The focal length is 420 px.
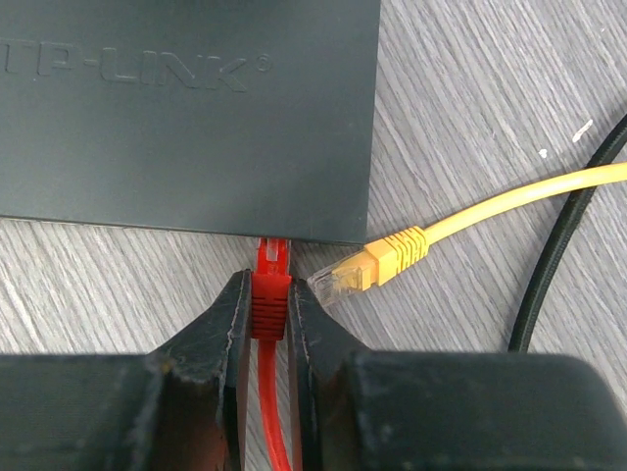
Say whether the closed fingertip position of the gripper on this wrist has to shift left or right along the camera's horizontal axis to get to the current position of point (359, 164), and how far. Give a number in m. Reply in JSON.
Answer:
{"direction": "right", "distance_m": 0.029}

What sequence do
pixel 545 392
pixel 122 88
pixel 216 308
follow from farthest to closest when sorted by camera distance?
pixel 122 88, pixel 216 308, pixel 545 392

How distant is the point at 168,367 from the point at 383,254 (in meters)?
0.111

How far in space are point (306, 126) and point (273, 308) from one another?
0.191 ft

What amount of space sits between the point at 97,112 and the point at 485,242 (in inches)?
5.58

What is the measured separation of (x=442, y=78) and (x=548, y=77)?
1.62 inches

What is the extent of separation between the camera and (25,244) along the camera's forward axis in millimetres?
143

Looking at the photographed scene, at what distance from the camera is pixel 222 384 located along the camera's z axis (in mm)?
64

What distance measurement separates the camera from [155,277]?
5.81 inches

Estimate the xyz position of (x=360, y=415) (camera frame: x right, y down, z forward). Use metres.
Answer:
(0.004, 0.014, 0.034)

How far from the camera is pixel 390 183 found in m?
0.159

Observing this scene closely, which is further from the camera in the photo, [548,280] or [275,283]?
[548,280]

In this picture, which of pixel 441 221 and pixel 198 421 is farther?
pixel 441 221

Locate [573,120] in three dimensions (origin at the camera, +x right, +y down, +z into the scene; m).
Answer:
(0.098, -0.044, 0.168)

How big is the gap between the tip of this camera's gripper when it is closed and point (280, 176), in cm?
3.9

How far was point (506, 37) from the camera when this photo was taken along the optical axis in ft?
0.546

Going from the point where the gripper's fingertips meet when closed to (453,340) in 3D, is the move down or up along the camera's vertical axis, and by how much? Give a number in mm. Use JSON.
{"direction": "down", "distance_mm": 21}

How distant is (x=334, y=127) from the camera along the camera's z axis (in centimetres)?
13.6

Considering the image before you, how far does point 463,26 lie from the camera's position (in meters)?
0.165

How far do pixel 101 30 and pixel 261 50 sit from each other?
5.1 centimetres

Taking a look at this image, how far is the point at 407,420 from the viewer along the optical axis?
3.2 centimetres

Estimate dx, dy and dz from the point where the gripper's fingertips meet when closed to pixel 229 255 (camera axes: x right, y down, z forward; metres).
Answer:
(-0.015, -0.010, 0.002)

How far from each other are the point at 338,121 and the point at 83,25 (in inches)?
3.38

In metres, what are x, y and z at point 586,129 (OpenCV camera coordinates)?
(0.103, -0.040, 0.168)

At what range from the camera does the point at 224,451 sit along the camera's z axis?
0.065 metres

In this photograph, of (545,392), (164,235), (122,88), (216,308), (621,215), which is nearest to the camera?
(545,392)
